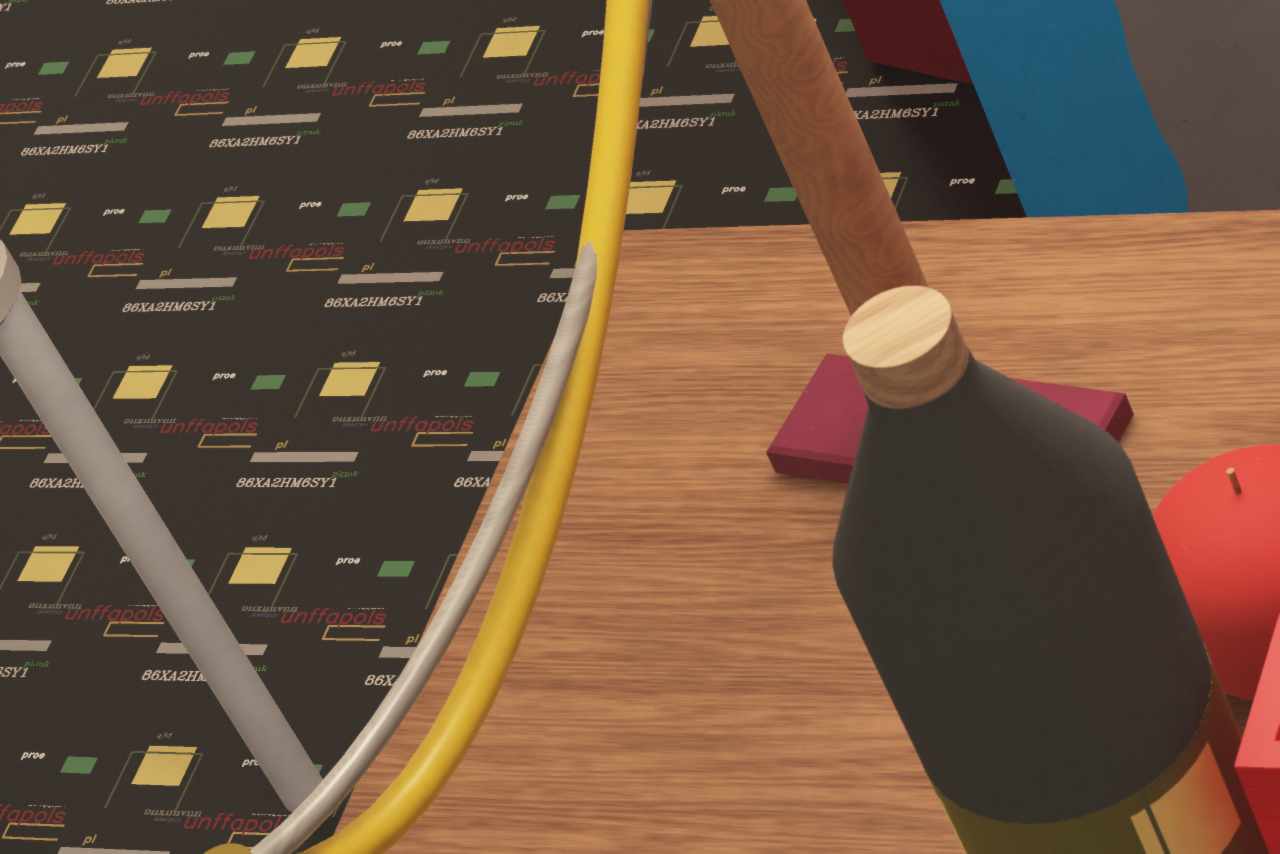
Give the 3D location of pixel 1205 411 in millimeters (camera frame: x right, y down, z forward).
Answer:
(199, -5, 1559)

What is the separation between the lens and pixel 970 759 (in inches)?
48.48

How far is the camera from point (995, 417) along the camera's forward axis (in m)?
1.18

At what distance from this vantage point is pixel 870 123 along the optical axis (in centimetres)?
295.6

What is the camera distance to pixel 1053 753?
1.22 meters

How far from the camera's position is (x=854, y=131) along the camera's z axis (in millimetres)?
1483

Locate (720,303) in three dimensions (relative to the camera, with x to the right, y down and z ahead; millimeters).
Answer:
(31, -47, 1692)

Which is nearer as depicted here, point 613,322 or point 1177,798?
point 1177,798

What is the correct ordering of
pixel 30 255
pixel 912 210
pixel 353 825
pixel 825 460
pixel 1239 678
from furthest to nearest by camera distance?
pixel 30 255 → pixel 912 210 → pixel 825 460 → pixel 1239 678 → pixel 353 825

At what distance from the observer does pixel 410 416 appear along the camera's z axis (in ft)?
9.55

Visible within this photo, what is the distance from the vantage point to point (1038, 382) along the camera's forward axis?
1.58 meters

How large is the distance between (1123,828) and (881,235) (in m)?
0.32

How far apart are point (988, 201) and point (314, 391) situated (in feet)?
1.55

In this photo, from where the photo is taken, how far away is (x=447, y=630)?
134.7 centimetres

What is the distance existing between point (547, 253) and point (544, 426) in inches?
63.41

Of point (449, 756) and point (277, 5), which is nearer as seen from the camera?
point (449, 756)

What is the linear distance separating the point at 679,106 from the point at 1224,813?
1810 millimetres
